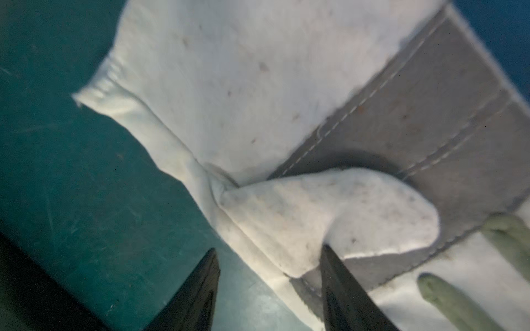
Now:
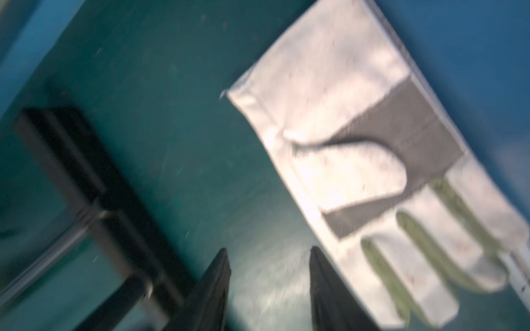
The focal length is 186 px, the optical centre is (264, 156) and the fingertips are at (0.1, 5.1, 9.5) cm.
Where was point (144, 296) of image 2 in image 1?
out of view
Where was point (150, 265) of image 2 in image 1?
out of view
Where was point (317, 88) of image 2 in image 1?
[245, 65]
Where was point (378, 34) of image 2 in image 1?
out of view
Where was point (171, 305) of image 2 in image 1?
out of view
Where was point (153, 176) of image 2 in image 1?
[43, 237]
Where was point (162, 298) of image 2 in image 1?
out of view
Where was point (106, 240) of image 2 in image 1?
out of view
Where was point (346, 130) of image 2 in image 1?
[315, 142]
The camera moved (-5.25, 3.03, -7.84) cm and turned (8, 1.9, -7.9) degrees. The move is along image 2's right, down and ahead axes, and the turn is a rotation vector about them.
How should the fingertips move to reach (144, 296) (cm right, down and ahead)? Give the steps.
Same point in image 1: out of view, so can't triangulate
Depth ≈ 17.4 cm
Right of the camera ≈ -11.3 cm
Down from the camera ≈ 12.3 cm
Offset = (right, down, depth) − fingertips = (-11.3, 12.3, 17.4) − (0.1, 5.1, 9.5) = (-11.4, 7.2, 7.9) cm
Between the fingers? no
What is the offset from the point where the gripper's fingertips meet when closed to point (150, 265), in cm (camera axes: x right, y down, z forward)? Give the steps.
Same point in image 1: out of view, so can't triangulate
Depth ≈ 18.0 cm
Right of the camera ≈ -11.1 cm
Down from the camera ≈ 9.9 cm
Offset = (right, down, depth) − fingertips = (-11.1, 9.9, 18.0) − (0.1, 5.1, 9.5) = (-11.2, 4.8, 8.5) cm
Between the fingers? no
